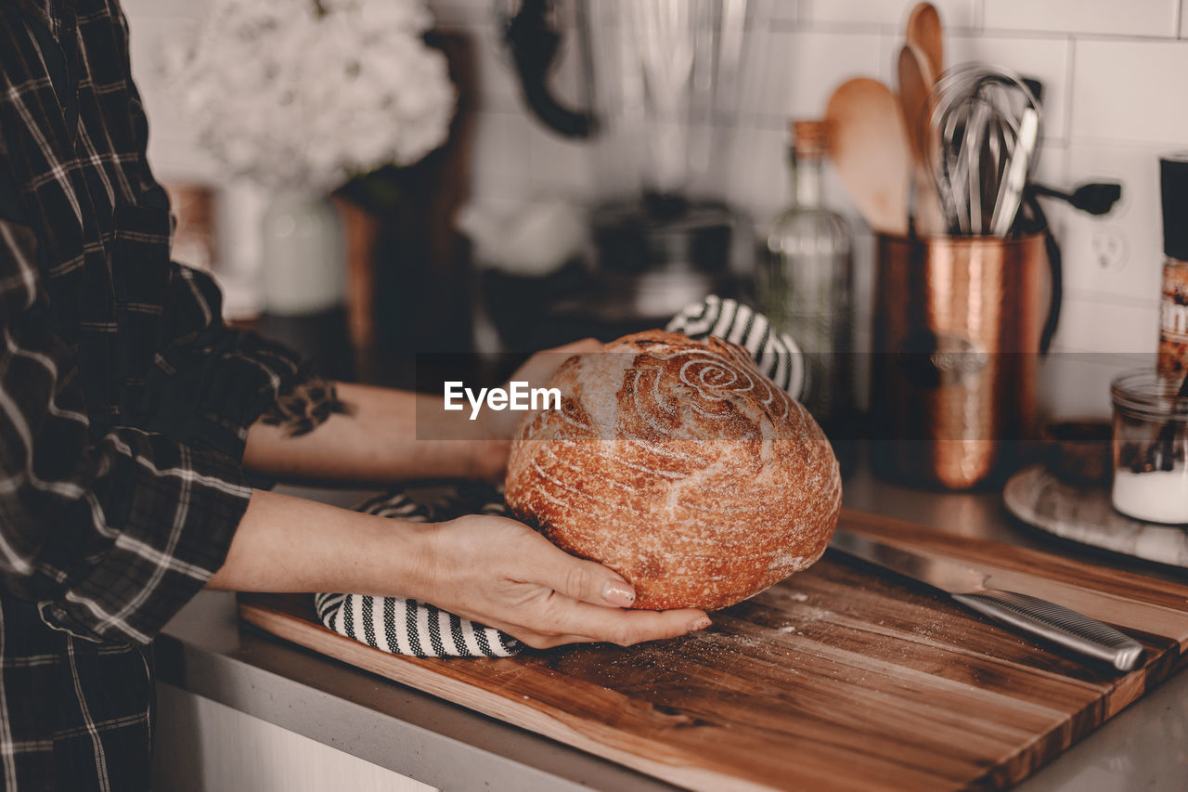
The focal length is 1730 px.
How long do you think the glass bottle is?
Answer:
around 0.27 m
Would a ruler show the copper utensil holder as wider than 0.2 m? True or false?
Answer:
false
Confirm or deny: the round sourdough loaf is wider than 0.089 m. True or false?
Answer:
true
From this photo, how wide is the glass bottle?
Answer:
0.08 m
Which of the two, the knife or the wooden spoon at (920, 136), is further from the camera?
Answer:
The wooden spoon is further.
